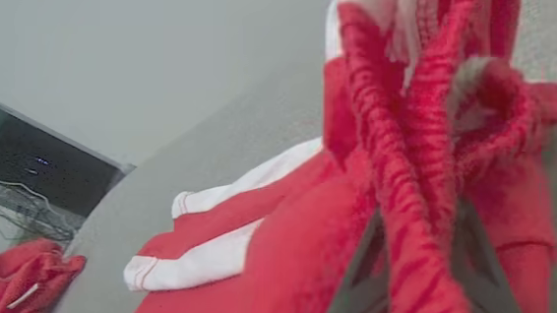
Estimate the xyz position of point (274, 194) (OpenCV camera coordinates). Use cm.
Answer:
(-0.2, 1.8, 24.4)

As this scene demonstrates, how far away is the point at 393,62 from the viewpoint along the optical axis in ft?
0.314

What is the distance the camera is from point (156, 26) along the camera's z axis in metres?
0.863

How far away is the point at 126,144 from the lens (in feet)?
3.834

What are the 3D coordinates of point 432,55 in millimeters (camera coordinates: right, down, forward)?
(29, -19, 88)

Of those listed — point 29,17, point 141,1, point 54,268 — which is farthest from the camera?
point 29,17

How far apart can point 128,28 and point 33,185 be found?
1.355m

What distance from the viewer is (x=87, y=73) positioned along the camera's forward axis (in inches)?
39.42

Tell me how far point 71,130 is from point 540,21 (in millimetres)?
1125

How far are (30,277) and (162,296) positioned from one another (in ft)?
0.889

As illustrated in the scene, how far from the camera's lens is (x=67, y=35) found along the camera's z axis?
0.935 meters

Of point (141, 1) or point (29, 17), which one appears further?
point (29, 17)

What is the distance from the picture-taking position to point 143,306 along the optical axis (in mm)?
303

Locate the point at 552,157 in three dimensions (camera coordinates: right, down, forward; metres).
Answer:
(0.080, 0.000, 0.130)

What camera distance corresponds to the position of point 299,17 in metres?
0.764

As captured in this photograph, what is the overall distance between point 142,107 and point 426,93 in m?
1.003

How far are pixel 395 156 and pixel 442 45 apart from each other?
24 millimetres

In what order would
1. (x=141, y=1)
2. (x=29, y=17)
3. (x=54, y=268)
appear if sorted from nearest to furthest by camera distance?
(x=54, y=268), (x=141, y=1), (x=29, y=17)

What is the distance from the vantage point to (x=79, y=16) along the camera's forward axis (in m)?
0.889

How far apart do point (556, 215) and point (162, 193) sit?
366 millimetres

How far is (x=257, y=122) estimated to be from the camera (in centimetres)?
36.0
